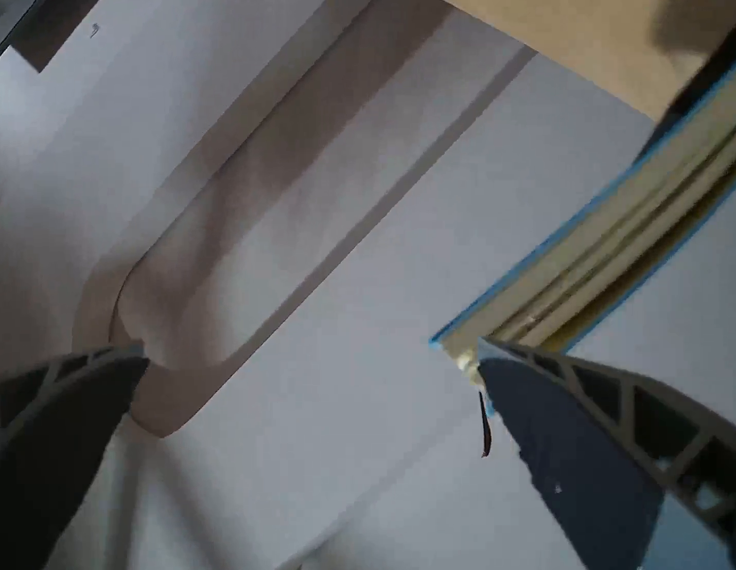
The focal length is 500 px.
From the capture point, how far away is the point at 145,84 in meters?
1.973

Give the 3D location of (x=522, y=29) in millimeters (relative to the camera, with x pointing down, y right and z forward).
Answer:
(-239, 151, 448)

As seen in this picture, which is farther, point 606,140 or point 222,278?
point 222,278

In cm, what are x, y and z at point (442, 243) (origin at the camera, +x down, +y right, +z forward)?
(-10.3, 20.1, 133.2)

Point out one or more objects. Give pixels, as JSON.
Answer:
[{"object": "dark ribbon", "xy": [485, 421]}]

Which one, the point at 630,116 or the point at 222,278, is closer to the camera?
the point at 630,116

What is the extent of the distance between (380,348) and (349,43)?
1.196 metres

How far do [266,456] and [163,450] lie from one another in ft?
1.256

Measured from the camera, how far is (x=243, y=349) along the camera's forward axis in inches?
68.40

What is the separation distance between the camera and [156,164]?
1.833m

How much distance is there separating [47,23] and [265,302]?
2.876 meters

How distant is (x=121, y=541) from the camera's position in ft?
5.030

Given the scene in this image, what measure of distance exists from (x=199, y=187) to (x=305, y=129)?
49.8 cm

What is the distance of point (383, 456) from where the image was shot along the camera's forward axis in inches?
50.44

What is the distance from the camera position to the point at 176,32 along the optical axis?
197.1 centimetres

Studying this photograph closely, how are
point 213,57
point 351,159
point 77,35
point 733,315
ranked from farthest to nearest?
point 77,35
point 213,57
point 351,159
point 733,315

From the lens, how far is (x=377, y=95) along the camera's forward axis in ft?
5.665

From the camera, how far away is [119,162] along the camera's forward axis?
6.343ft
